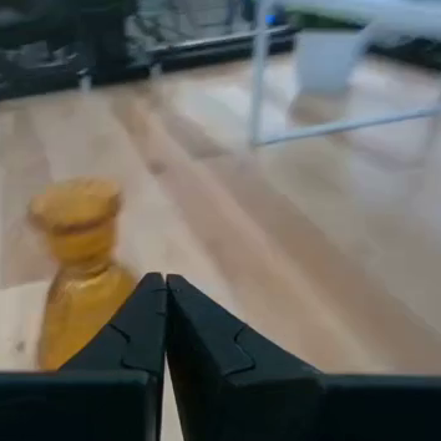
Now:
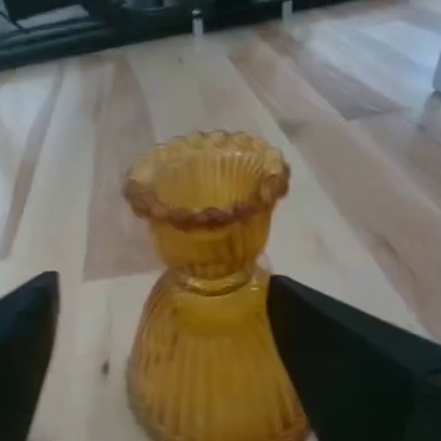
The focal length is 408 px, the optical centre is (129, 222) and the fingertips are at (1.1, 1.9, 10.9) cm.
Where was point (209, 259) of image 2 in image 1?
[85, 254]
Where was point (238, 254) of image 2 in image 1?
[100, 249]
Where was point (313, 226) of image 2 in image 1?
[168, 236]
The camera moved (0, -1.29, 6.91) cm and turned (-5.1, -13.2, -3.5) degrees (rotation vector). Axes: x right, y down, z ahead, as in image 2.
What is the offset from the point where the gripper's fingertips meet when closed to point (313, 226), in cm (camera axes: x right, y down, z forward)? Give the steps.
Match in image 1: (168, 236)
Lens distortion: small
With the camera's turn undone = (168, 236) rotated by (5.1, 13.2, 3.5) degrees = (267, 205)
Shift in x = 267 − 313 = -46 px
Pixels from centre = 267 − 129 = 138 px
Depth = (focal length × move right − pixels from centre × move ahead) / shift = (408 × 0 − 138 × 6.91) / (-46) = (0 − 953.58) / (-46) = -953.58 / (-46) = 20.7 cm
Right of the camera = (x − centre x) × depth / focal length = (313 − 129) × 20.7 / 408 = 9.3 cm
Down from the camera = (y − centre y) × depth / focal length = (226 − 222) × 20.7 / 408 = 0.2 cm
From the fingertips = (right, down, depth) − fingertips = (9.3, 0.2, 20.7) − (1.1, 1.9, 10.9) = (8.2, -1.7, 9.8) cm
If I closed now, would that point be between the fingertips? no
